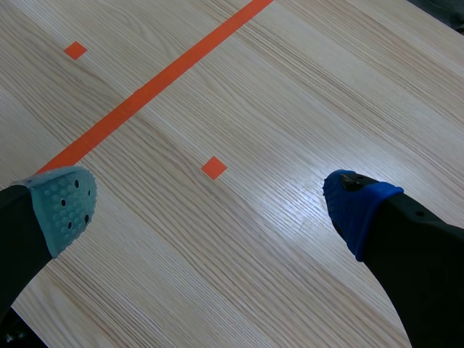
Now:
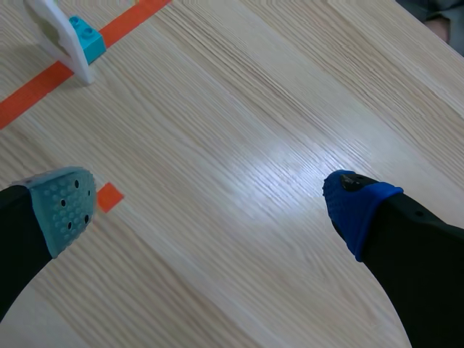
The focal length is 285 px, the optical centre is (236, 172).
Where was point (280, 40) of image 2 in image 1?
[337, 47]
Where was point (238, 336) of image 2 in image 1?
[330, 285]
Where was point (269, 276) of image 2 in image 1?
hidden
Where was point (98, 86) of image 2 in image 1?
[199, 84]
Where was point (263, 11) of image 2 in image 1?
[321, 27]
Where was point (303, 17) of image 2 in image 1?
[353, 30]
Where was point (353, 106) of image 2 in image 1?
[404, 97]
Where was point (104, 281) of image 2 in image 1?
[215, 235]
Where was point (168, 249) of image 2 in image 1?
[265, 209]
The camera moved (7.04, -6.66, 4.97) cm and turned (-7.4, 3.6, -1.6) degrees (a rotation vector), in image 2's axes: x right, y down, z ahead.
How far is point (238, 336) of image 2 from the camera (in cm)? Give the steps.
Same point in image 1: (330, 285)
Lens distortion: small
Without the rotation = (330, 285) rotated by (7.4, -3.6, 1.6) degrees = (305, 245)
Parallax in y = 245 - 336 = -91 px
Pixels from centre = 245 - 172 = 73 px
Depth = (focal length × move down - pixels from centre × move ahead) / parallax = (285 × (-6.66) - 73 × 4.97) / (-91) = (-1898.1 - 362.81) / (-91) = -2260.91 / (-91) = 24.8 cm
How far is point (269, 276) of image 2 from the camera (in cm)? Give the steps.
Same point in image 1: hidden, so can't triangulate
Depth by eye ≈ 26.1 cm
